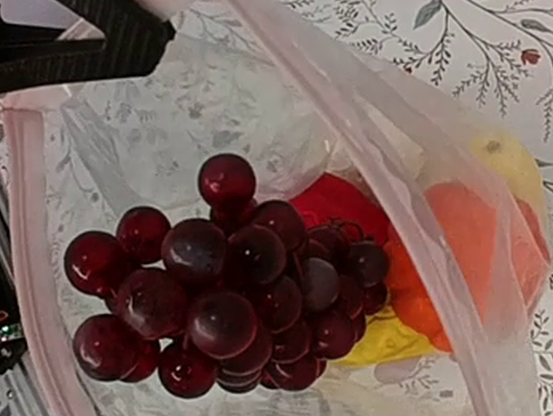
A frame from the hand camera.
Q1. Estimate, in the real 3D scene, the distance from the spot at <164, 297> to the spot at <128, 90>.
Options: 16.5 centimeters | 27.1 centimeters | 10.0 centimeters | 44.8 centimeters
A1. 44.8 centimeters

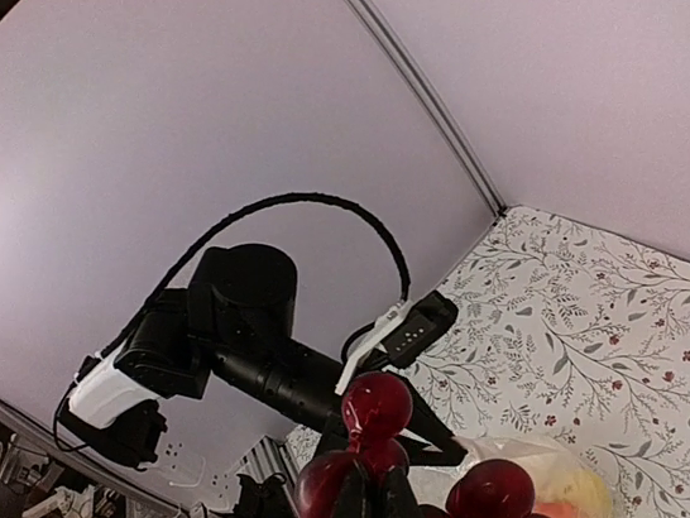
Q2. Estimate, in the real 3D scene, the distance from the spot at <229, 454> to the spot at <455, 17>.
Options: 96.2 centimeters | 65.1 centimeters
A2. 96.2 centimeters

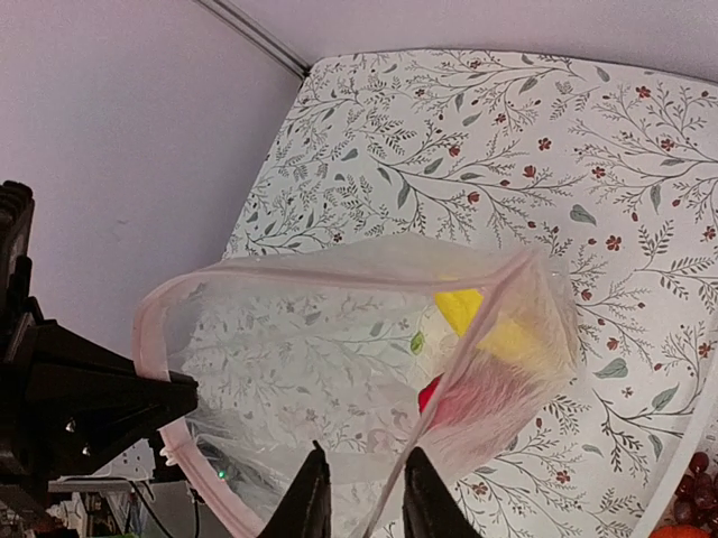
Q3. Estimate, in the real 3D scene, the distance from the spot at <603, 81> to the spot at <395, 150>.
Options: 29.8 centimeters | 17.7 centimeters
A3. 29.8 centimeters

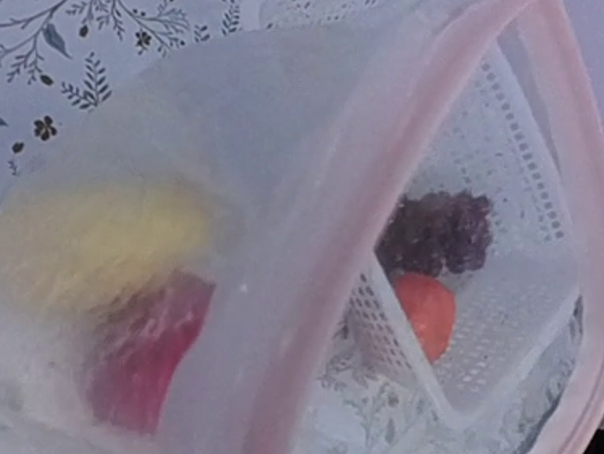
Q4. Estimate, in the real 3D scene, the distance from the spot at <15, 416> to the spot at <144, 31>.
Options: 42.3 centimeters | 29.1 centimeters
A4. 29.1 centimeters

